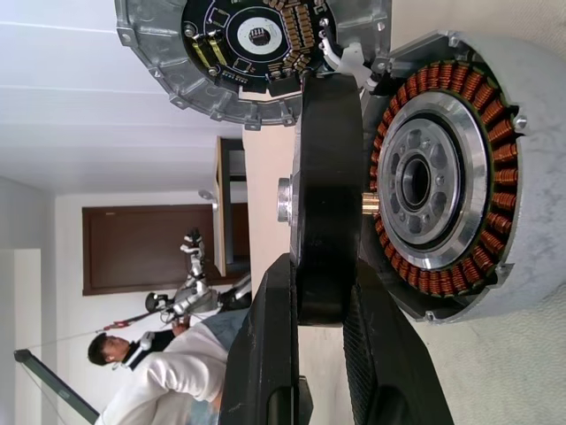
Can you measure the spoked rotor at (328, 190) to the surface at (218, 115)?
3.4 inches or so.
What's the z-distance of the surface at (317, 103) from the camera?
About 3.3 inches from the camera.
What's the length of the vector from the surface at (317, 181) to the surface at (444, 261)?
About 2.4 inches.
